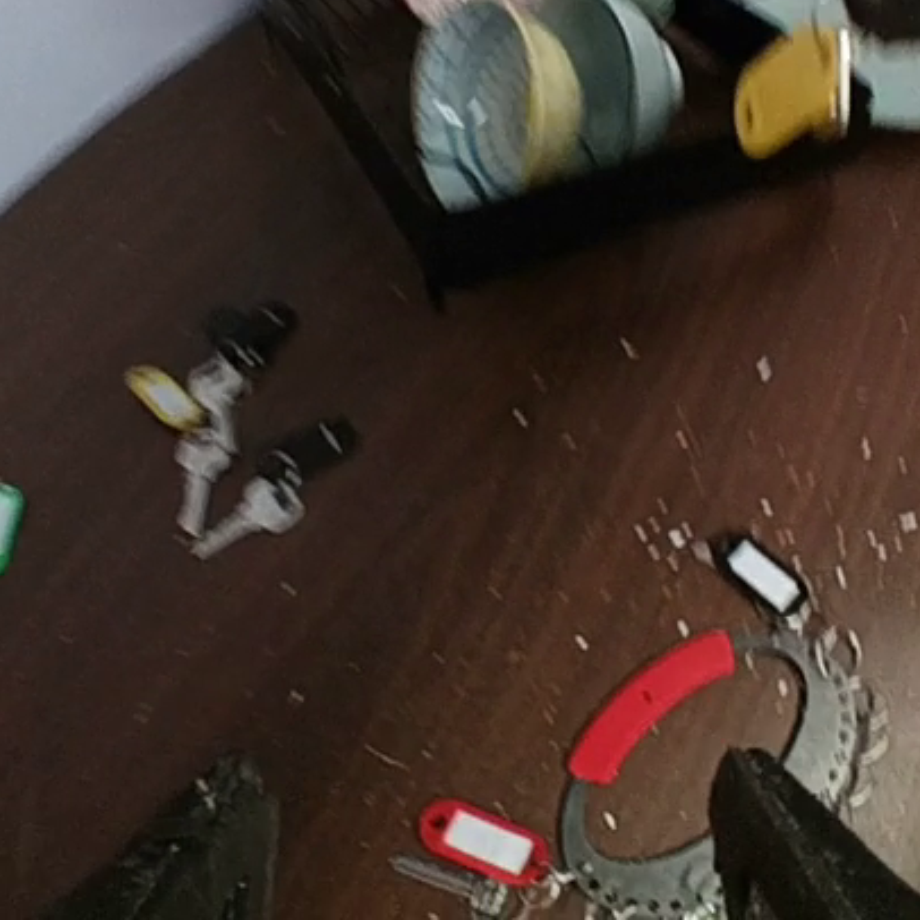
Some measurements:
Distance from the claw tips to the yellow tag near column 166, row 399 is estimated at 31.6 cm.
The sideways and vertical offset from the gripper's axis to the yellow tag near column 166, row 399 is 16.7 cm left and 6.5 cm down.
